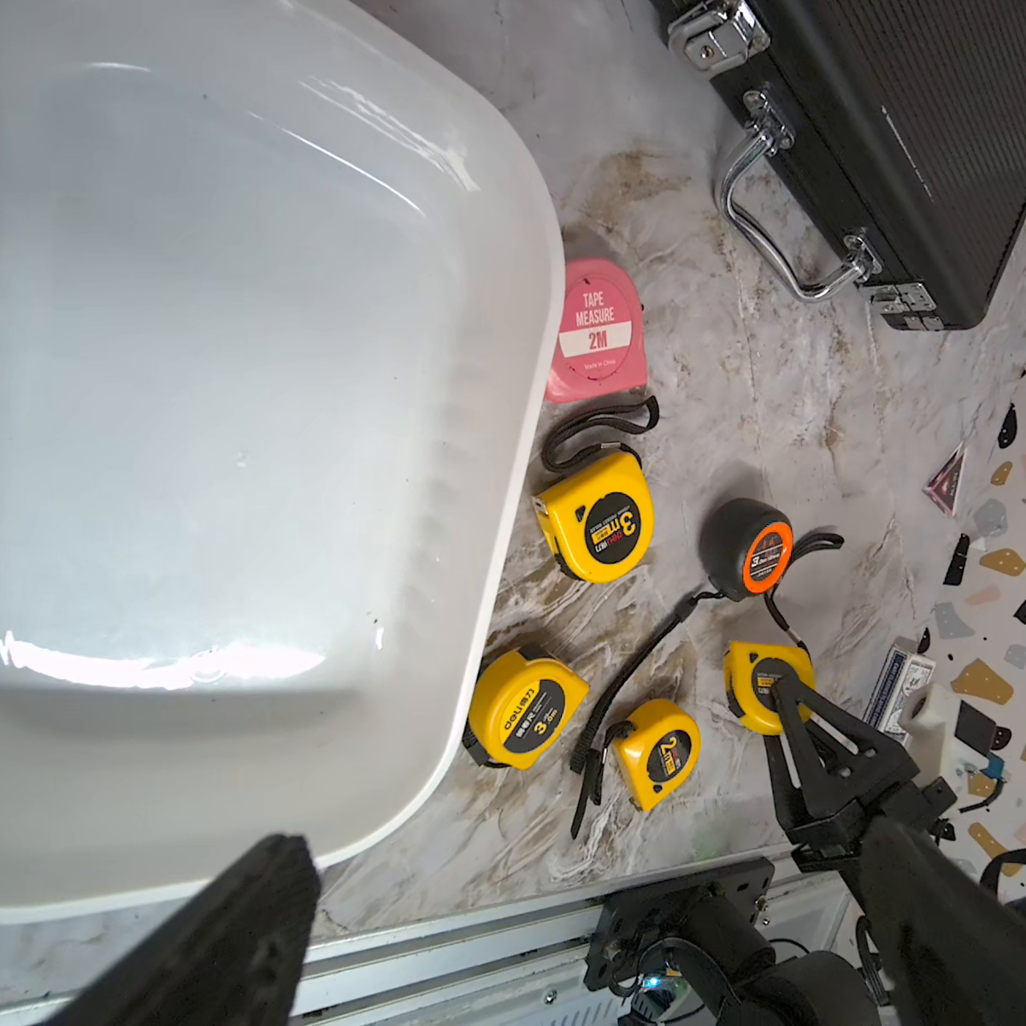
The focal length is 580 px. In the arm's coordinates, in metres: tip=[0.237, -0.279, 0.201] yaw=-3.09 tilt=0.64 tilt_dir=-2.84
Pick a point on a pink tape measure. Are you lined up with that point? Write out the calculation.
Pink tape measure: at (602, 326)
Where the gripper would land if lowered vertically: (328, 544)
Error right in the picture: about 0.124 m
Error up in the picture: about 0.080 m
Picture right, in the arm's axes = (cos(yaw), sin(yaw)) = (cos(-3.09), sin(-3.09)) = (-0.999, -0.052)
Picture up, in the arm's axes = (-sin(yaw), cos(yaw)) = (0.052, -0.999)
Move = error right * picture right + error up * picture up = 0.124 * (-0.999, -0.052) + 0.080 * (0.052, -0.999) = (-0.120, -0.086) m
Target = tip + move = (0.237, -0.279) + (-0.120, -0.086) = (0.117, -0.365) m
Distance to move = sqrt((-0.120)^2 + (-0.086)^2) = 0.148 m
Lined up (within 0.02 m)? 0.148 >= 0.02, so no
